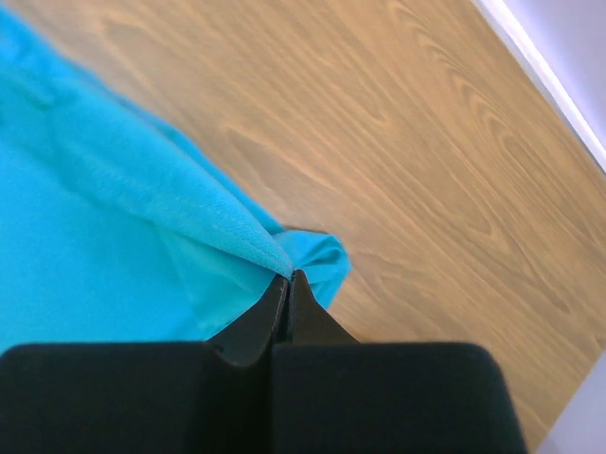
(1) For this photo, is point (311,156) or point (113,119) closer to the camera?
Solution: Point (113,119).
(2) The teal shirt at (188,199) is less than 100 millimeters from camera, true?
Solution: No.
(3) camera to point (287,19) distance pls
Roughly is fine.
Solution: 282 millimeters.
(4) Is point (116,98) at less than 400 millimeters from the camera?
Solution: Yes.
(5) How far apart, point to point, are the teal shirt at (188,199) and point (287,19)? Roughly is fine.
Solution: 159 millimeters.
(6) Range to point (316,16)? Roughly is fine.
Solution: 288 millimeters.
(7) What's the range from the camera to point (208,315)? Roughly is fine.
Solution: 280 millimeters.
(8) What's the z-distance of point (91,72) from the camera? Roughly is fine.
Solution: 249 millimeters.
